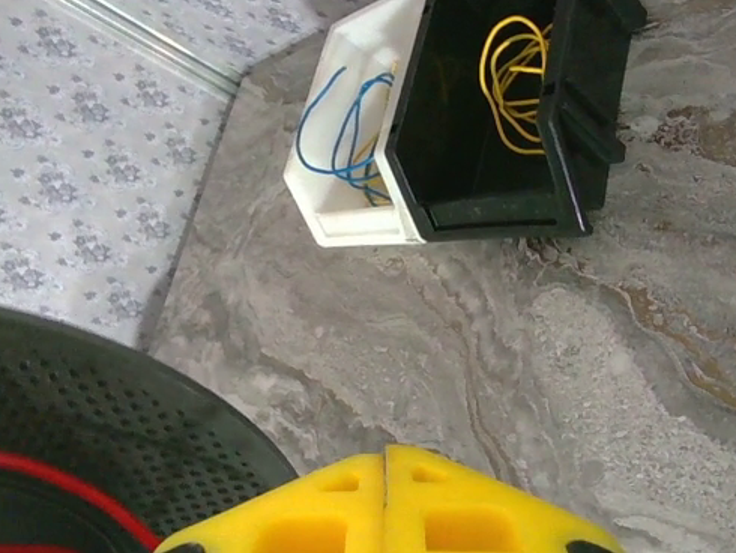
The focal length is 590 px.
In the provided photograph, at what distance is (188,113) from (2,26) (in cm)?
24.5

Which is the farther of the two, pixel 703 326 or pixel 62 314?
pixel 62 314

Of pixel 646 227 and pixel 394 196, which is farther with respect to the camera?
pixel 394 196

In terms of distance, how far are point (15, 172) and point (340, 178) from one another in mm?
477

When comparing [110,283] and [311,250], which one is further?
[110,283]

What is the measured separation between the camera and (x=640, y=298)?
11.69 inches

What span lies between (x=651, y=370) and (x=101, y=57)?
2.548 feet

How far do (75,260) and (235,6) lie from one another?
1.251 feet

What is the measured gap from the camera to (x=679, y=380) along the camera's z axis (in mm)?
271

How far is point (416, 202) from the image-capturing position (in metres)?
0.373

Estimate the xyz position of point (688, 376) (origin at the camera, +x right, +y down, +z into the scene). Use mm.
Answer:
(148, 46, 268)

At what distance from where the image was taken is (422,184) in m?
0.376

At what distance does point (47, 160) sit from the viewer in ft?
2.427

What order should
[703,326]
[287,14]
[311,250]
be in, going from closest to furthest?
1. [703,326]
2. [311,250]
3. [287,14]

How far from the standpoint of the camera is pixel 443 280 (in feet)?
1.333

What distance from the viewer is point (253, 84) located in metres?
0.795

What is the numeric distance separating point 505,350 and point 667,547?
0.427ft

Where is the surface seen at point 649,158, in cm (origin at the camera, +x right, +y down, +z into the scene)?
(15.5, -6.5, 31.7)

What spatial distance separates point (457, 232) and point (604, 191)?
0.292 feet

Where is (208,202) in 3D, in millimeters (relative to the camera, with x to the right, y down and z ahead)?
(-212, -99, 781)

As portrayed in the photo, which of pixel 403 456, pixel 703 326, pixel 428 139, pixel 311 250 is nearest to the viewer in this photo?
pixel 403 456

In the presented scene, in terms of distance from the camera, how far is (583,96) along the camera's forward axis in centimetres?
28.9

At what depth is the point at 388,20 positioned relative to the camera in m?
0.440
